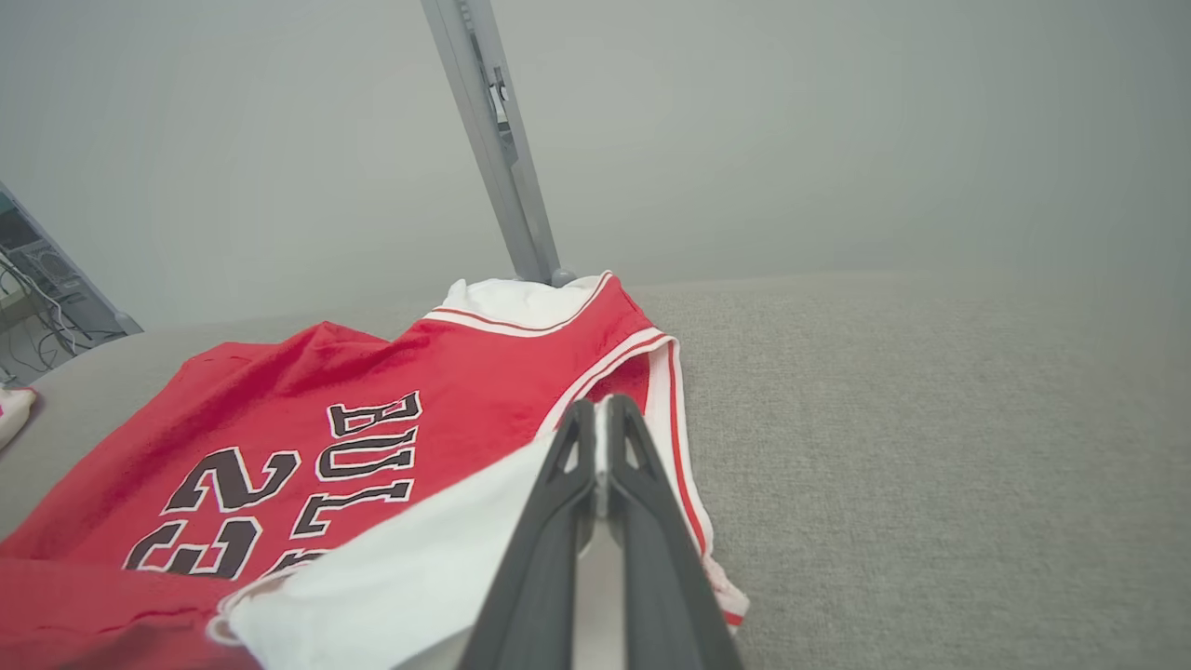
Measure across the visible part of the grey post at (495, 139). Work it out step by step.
Physical span ≈ 7.3 cm
Endpoints: (472, 148), (525, 130)
Span in pixels = sqrt((525 - 472)^2 + (148 - 130)^2) = 56 px
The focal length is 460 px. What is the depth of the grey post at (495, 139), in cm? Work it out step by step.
Depth = focal length * physical span / span in pixels = 460 * 7.3 / 56 = 60.0 cm
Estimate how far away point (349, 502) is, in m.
0.22
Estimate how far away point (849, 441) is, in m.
0.21
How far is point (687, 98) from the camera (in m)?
0.51
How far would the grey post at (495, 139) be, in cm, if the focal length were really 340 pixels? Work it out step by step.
Depth = focal length * physical span / span in pixels = 340 * 7.3 / 56 = 44.3 cm
